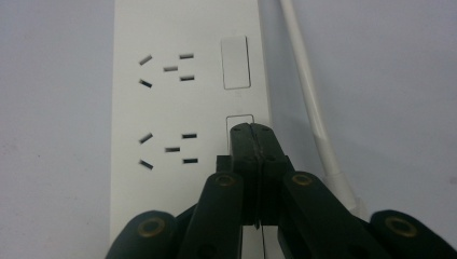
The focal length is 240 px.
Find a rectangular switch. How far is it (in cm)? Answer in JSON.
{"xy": [234, 44], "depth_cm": 12.5}
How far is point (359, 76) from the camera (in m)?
0.138
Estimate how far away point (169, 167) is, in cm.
11.7
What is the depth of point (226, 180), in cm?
7.2
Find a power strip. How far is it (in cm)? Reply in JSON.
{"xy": [191, 91], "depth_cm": 12.3}
